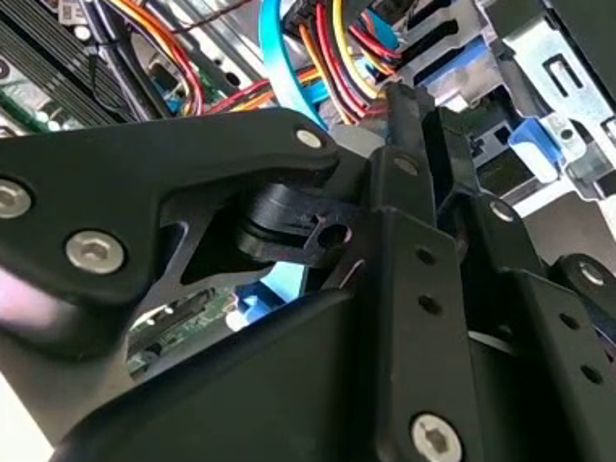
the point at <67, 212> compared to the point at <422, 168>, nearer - the point at <67, 212>
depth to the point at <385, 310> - 7.9 cm
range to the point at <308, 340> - 7.9 cm
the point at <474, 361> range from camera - 8.9 cm
